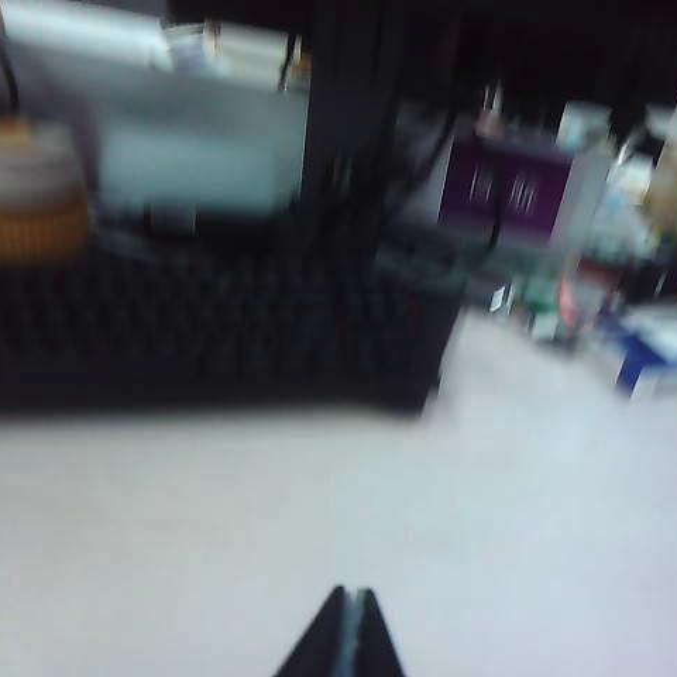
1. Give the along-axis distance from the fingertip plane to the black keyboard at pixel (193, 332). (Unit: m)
0.326m
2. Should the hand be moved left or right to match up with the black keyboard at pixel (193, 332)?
Left
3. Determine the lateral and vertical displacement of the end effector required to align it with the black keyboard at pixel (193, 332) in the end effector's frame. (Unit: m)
Left: 0.148m, down: 0.131m
